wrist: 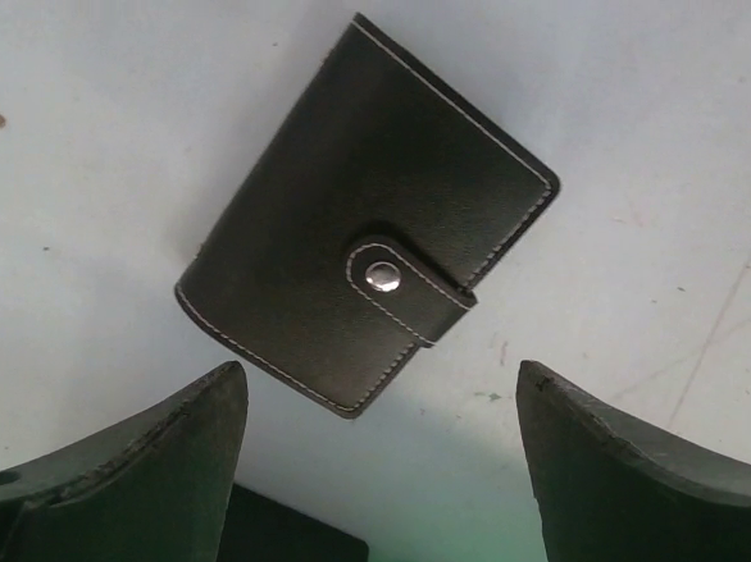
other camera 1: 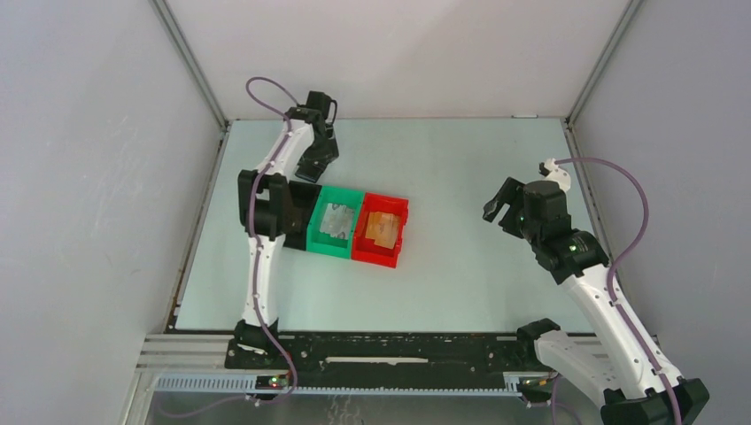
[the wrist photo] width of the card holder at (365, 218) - 76mm
